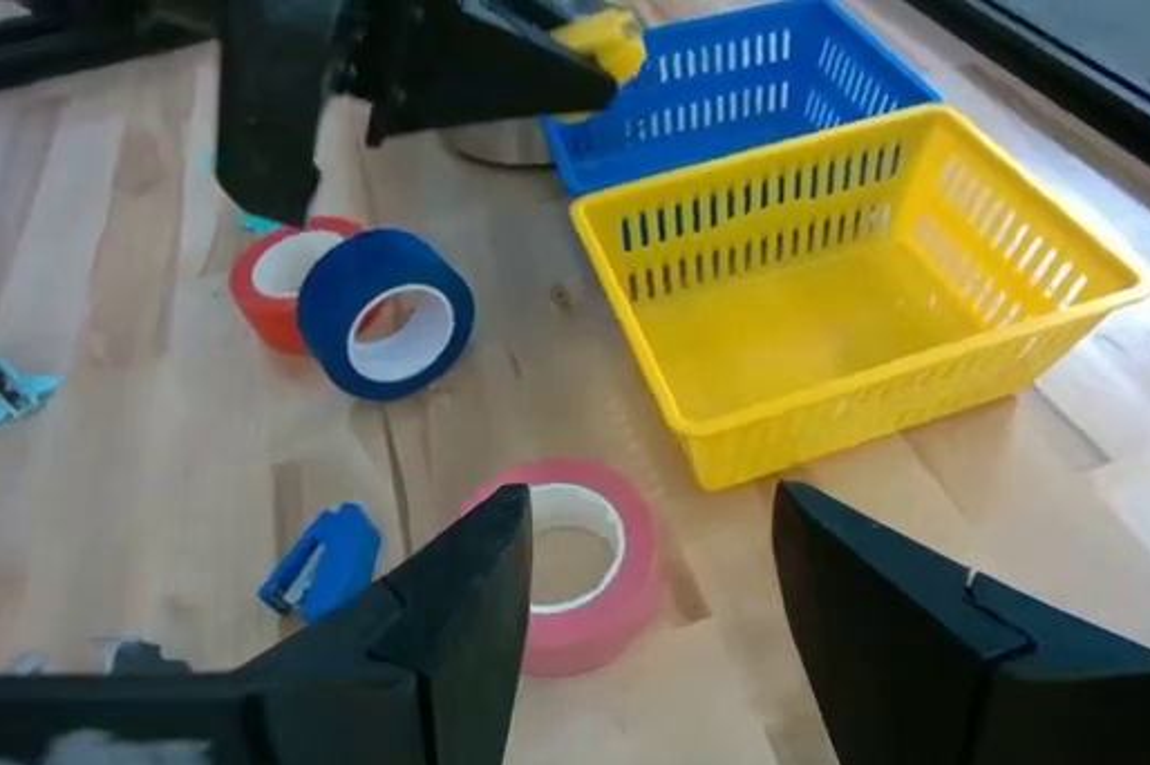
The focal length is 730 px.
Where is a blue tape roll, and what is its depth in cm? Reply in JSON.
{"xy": [383, 265], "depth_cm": 25.3}
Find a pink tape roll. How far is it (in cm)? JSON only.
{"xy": [587, 499], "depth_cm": 22.8}
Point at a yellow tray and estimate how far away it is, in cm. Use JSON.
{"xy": [855, 280], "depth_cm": 30.2}
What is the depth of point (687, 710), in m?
0.206
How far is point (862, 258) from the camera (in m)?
0.310
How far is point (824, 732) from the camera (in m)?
0.198
